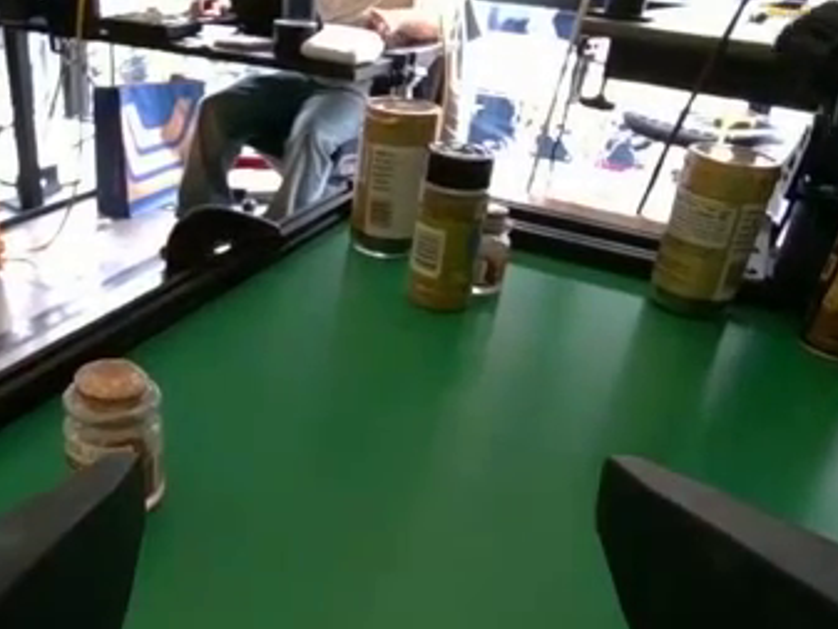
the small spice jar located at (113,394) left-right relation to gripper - left
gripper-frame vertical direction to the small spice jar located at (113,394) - down
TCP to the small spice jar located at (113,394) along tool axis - 199 mm
